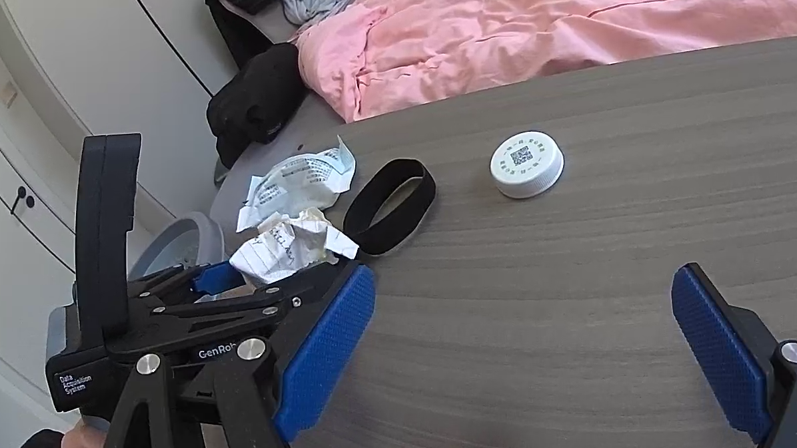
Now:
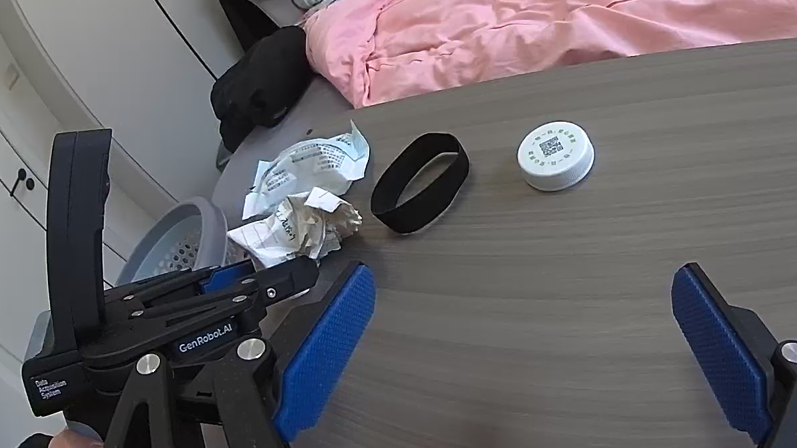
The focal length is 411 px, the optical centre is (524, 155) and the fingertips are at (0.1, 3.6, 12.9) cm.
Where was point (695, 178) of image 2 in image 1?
[662, 180]
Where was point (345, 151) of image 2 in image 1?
[332, 165]
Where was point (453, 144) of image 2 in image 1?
[419, 168]
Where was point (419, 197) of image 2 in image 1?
[390, 218]
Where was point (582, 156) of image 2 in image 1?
[550, 164]
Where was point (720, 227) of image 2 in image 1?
[686, 227]
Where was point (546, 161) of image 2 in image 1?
[517, 170]
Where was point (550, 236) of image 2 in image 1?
[521, 241]
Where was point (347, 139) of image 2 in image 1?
[334, 154]
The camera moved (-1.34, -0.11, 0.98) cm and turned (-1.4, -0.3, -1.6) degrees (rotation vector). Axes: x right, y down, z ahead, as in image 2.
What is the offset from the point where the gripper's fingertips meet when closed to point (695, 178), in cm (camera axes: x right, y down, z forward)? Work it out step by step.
Match in image 1: (662, 180)
Lens distortion: too large to triangulate
Depth by eye: about 18.3 cm
Right of the camera: about 8.1 cm
Down from the camera: about 1.1 cm
Offset = (right, down, depth) - fingertips = (8.1, 1.1, 18.3) - (0.1, 3.6, 12.9) = (8.0, -2.5, 5.4) cm
Between the fingers? no
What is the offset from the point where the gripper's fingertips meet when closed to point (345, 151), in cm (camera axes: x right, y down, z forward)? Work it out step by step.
Match in image 1: (332, 165)
Lens distortion: too large to triangulate
Depth by eye: about 27.0 cm
Right of the camera: about -12.6 cm
Down from the camera: about -0.3 cm
Offset = (right, down, depth) - fingertips = (-12.6, -0.3, 27.0) - (0.1, 3.6, 12.9) = (-12.7, -3.9, 14.1) cm
Between the fingers? no
